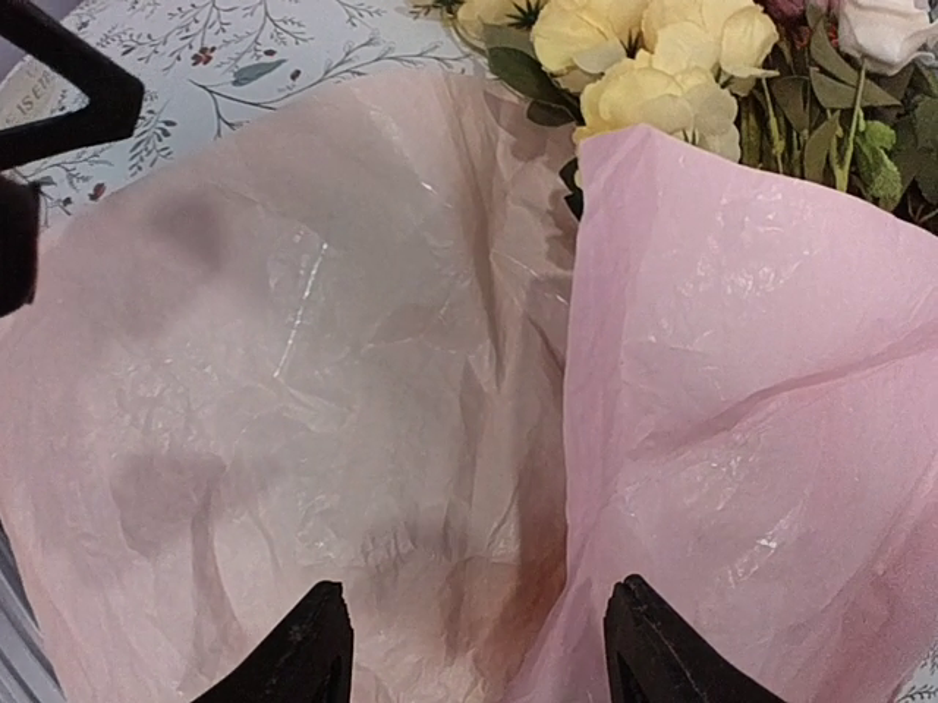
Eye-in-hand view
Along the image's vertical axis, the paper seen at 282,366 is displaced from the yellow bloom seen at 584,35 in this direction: down.
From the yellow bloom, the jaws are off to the left as seen in the photo.
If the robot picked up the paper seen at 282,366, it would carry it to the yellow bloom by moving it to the right in the frame.
